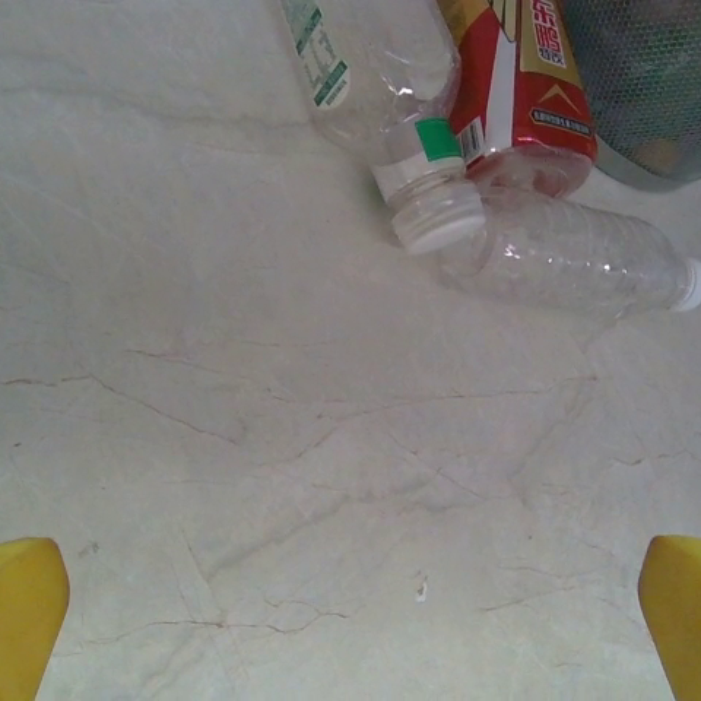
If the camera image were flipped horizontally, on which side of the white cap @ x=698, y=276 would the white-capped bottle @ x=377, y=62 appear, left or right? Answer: right
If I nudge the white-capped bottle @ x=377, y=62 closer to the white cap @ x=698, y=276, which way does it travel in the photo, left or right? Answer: right
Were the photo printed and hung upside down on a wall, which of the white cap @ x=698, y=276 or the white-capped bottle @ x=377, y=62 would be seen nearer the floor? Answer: the white-capped bottle
